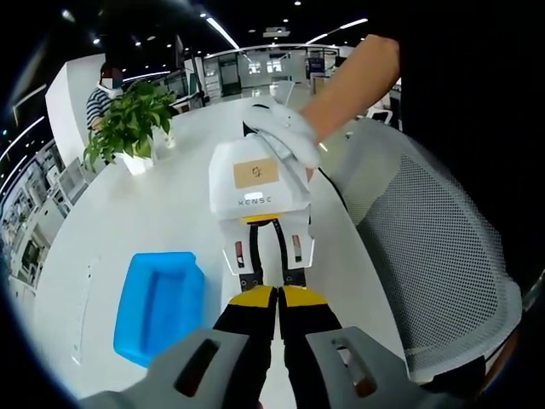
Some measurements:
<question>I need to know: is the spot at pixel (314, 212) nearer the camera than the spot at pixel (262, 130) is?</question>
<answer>no</answer>
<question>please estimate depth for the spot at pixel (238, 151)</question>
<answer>approx. 10 cm</answer>
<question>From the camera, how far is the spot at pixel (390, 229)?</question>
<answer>approx. 25 cm</answer>
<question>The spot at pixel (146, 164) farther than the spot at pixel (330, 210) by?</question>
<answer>approx. 22 cm</answer>
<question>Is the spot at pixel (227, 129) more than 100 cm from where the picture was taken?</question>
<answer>no</answer>
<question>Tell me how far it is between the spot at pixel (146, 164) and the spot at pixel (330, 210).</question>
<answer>approx. 66 cm</answer>
